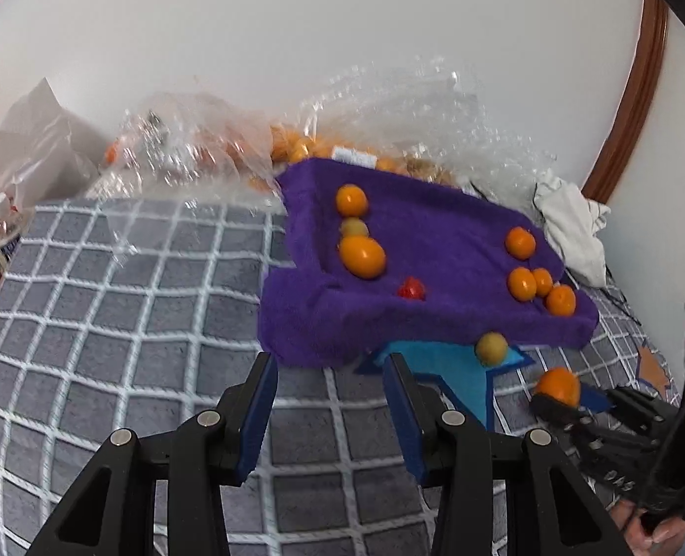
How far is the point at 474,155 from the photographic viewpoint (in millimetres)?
425

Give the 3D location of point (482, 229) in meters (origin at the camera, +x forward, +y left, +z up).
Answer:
(0.380, -0.191, 0.066)

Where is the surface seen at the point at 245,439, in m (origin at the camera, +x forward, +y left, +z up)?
(0.069, 0.026, -0.043)

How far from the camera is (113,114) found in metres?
0.338

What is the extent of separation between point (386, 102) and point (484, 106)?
205 mm

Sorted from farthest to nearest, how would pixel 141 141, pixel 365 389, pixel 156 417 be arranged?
pixel 141 141 > pixel 365 389 > pixel 156 417

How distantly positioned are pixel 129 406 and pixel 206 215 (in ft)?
0.584

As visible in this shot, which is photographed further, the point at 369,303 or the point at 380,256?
the point at 380,256

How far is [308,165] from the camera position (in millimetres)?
306

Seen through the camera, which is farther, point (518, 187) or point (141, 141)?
point (518, 187)

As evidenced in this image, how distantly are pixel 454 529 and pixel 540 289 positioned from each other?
0.328 metres

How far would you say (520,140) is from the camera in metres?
0.403

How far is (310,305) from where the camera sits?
175mm

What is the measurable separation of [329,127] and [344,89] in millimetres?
60

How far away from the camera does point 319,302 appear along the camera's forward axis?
6.95 inches

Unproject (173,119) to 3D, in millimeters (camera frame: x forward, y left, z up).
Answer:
(253, 176, 169)

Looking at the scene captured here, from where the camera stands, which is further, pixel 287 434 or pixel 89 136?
pixel 89 136

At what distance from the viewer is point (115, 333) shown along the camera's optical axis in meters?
0.156

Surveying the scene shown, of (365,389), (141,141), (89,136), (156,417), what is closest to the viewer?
(156,417)

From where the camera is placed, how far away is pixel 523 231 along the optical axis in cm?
34.4

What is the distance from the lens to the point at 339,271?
0.247m

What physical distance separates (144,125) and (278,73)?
21.9cm

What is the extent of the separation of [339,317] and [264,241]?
0.363ft
